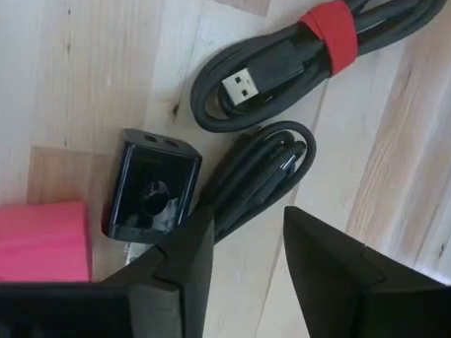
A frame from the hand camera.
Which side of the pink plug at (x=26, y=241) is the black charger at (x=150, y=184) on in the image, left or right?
right
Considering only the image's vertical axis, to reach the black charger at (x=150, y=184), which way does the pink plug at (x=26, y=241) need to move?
up
